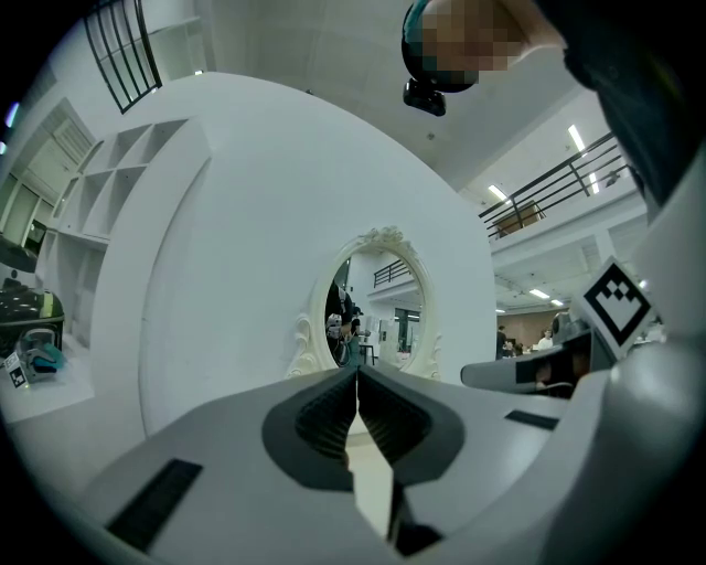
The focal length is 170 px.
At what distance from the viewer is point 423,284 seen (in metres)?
0.732

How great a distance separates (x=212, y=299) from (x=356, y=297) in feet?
1.816

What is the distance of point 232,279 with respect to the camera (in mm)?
537

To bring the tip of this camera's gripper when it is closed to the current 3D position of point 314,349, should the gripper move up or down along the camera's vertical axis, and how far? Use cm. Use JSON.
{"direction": "down", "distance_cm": 16.7}

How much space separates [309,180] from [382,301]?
25.95 inches

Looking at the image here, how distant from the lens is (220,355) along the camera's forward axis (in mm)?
469

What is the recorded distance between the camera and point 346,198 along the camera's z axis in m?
0.741

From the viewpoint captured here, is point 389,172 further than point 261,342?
Yes

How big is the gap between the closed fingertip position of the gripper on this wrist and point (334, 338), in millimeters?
500

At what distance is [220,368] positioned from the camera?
45.9 centimetres

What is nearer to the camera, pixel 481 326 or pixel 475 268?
pixel 481 326

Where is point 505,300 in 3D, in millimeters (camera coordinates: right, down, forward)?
(4895, 585, 4246)

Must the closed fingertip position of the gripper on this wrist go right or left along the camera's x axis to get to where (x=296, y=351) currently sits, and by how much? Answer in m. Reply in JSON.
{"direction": "left", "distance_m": 0.203}

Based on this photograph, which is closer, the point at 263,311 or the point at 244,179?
the point at 263,311

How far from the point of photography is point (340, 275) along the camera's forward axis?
0.648 m

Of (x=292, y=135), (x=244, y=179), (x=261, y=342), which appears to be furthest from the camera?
(x=292, y=135)

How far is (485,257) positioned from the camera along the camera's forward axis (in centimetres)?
100.7

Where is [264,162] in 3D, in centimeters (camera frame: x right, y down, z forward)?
(-44.5, -59.7, 66.4)

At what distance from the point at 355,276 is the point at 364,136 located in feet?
3.280

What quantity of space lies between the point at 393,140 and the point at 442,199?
58.3 cm

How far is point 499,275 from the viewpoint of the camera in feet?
10.290

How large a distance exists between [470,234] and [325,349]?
1166 mm

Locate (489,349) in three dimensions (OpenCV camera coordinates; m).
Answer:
(0.843, 0.416, 0.826)

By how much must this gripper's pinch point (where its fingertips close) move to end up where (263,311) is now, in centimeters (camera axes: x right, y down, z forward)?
(-33.1, 5.1, 43.8)

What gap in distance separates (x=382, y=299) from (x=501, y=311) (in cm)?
700.7

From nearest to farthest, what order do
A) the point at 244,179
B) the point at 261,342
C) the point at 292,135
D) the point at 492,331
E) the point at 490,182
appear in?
1. the point at 261,342
2. the point at 244,179
3. the point at 292,135
4. the point at 492,331
5. the point at 490,182

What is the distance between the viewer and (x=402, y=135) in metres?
3.476
